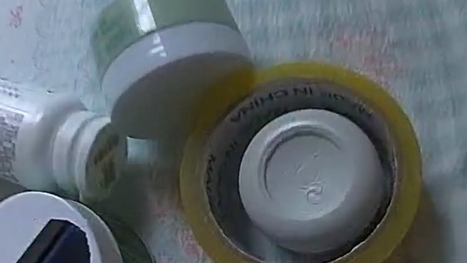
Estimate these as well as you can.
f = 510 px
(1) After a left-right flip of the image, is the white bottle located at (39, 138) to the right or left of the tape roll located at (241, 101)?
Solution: right
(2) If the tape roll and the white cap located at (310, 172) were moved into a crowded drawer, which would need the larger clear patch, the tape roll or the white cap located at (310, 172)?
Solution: the tape roll
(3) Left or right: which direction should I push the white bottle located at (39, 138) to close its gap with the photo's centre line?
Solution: right
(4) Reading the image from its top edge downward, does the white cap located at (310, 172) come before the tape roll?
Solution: no
